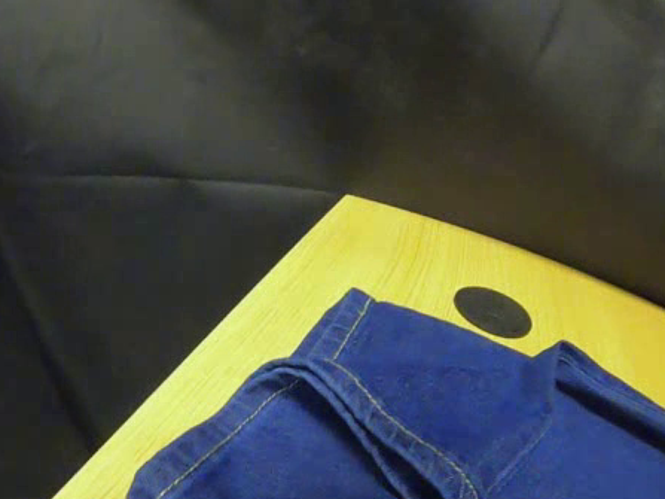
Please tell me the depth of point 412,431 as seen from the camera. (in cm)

19.0 centimetres

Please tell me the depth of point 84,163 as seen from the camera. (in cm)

45.1 centimetres

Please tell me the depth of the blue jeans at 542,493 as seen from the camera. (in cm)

18.1 centimetres

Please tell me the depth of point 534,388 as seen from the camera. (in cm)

23.5 centimetres

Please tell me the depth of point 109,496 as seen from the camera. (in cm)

14.2 centimetres

